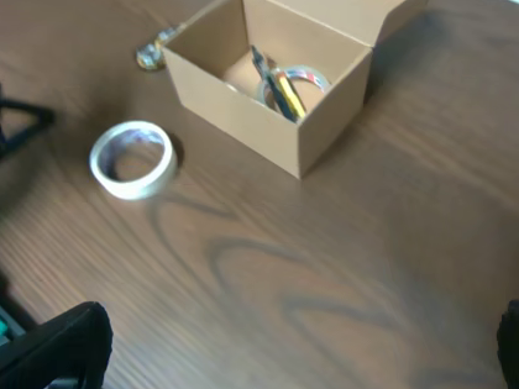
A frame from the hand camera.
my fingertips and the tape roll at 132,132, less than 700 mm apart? Yep.
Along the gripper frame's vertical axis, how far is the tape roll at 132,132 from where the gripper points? 71 mm down.
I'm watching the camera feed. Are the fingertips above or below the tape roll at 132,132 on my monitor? Below.
